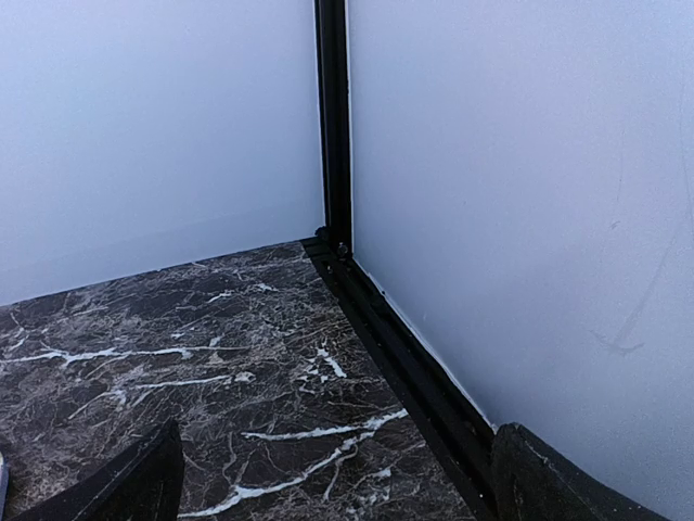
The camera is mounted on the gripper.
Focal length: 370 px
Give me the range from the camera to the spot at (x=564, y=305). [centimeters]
19.4 centimeters
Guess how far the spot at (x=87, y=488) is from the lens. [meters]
0.052 meters
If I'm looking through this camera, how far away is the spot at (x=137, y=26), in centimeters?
32.9 centimeters
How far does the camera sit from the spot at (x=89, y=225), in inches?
16.1 inches
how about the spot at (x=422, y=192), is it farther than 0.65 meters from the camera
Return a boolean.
false
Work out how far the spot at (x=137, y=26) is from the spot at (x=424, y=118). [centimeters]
34.3 centimeters
